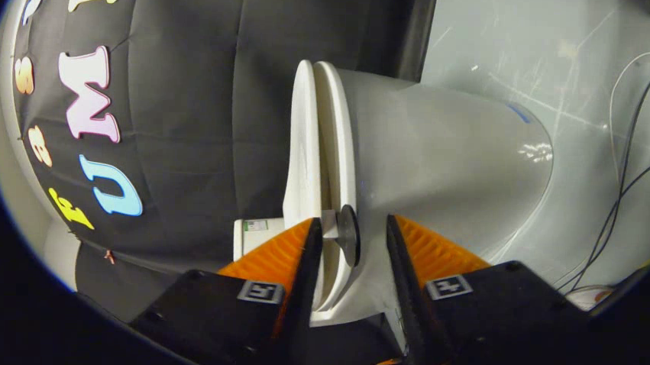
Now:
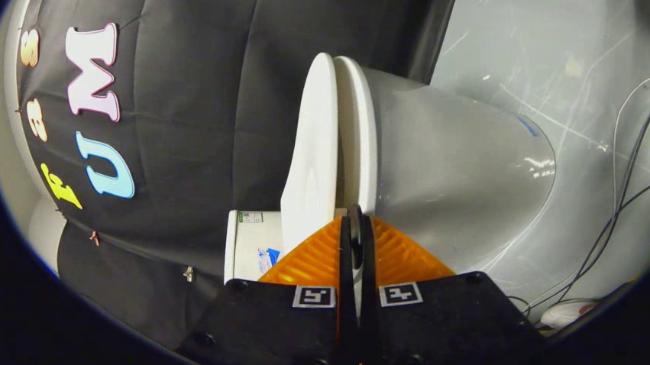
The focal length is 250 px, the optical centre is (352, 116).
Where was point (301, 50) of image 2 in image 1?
[289, 58]
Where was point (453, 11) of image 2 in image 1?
[436, 5]
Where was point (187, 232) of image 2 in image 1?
[197, 244]
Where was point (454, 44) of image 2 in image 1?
[440, 39]
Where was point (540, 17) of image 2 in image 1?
[522, 3]
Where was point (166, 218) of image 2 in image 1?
[175, 233]
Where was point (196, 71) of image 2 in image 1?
[189, 86]
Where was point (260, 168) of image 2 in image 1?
[262, 177]
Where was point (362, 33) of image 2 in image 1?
[348, 35]
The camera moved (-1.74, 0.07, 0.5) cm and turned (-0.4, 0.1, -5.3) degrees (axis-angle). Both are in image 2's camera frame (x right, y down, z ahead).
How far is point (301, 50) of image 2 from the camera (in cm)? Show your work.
In image 1: (289, 58)
Lens distortion: too large to triangulate
Depth by eye ~ 66.0 cm
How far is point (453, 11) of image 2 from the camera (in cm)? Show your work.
In image 1: (436, 5)
Lens distortion: too large to triangulate
Depth by eye ~ 66.2 cm
